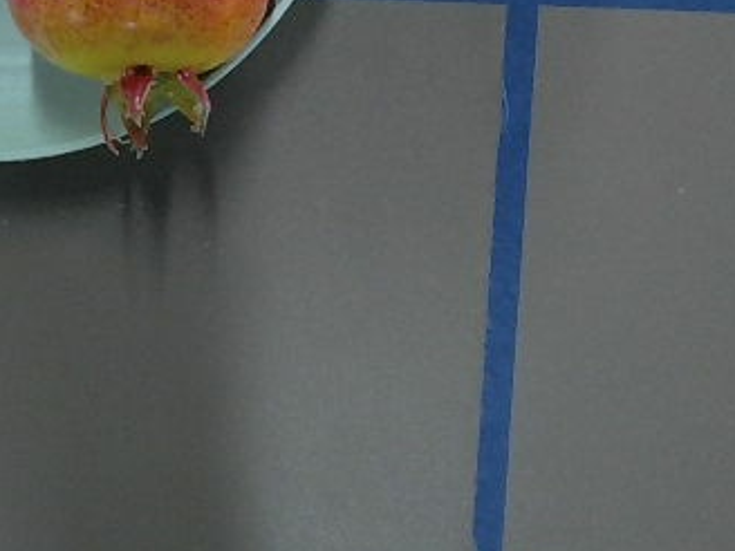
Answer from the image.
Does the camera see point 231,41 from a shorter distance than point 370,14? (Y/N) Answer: Y
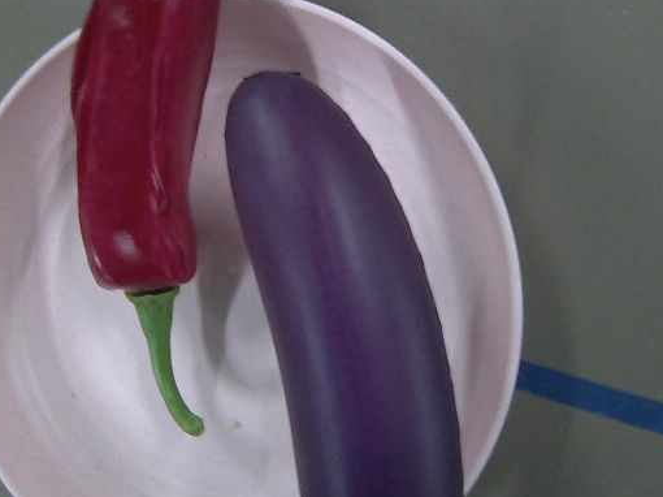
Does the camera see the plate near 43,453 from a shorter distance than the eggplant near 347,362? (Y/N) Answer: N
